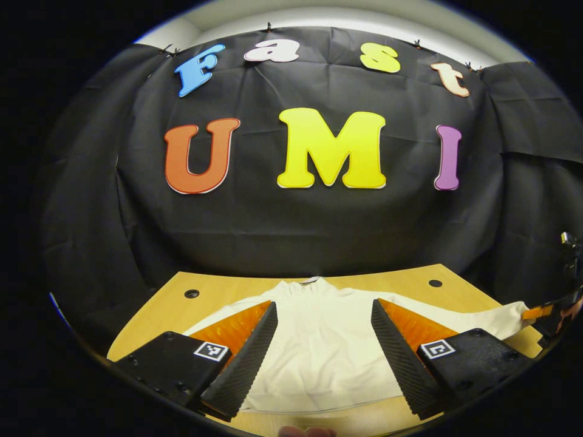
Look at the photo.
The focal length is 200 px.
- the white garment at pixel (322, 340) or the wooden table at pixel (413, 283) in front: the white garment
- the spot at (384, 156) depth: 52.2 centimeters
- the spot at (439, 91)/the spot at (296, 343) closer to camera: the spot at (296, 343)
